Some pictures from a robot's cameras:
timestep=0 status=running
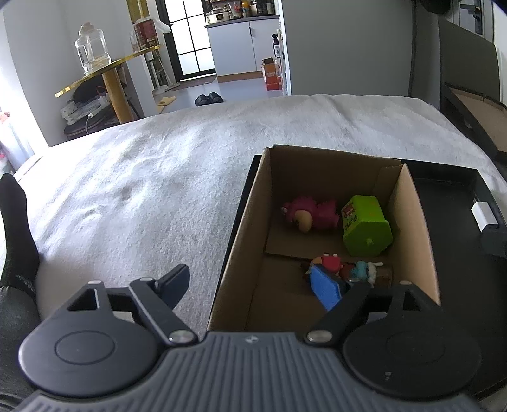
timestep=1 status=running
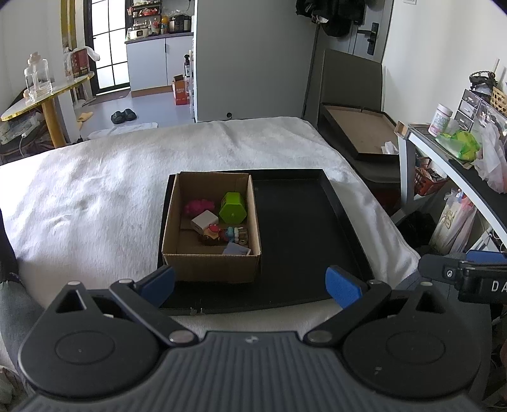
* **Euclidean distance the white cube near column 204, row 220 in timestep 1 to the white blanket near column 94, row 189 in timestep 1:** 35.9 cm.
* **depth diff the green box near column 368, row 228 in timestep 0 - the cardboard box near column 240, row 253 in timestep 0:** 4.2 cm.
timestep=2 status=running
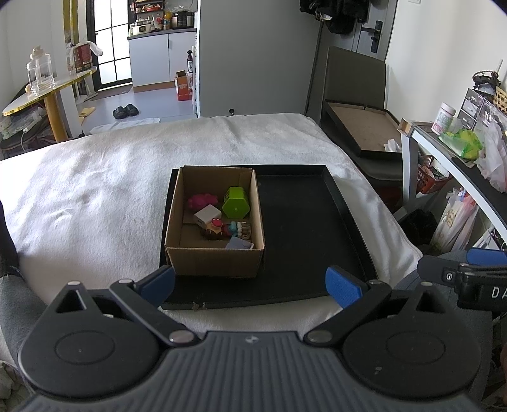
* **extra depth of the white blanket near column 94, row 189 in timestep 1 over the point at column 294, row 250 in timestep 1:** 9.1 cm.
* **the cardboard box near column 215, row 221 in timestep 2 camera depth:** 42.2 cm.
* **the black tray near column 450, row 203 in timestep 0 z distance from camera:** 25.8 cm.
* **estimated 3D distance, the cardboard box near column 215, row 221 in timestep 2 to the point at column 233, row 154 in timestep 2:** 30.8 cm.
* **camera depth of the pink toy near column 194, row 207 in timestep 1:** 45.8 cm.
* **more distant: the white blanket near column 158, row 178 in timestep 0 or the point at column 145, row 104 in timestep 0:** The point at column 145, row 104 in timestep 0.
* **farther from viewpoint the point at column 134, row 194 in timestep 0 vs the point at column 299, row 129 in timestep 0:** The point at column 299, row 129 in timestep 0.
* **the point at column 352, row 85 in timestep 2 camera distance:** 89.4 cm.
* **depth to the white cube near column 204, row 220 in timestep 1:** 44.2 cm.
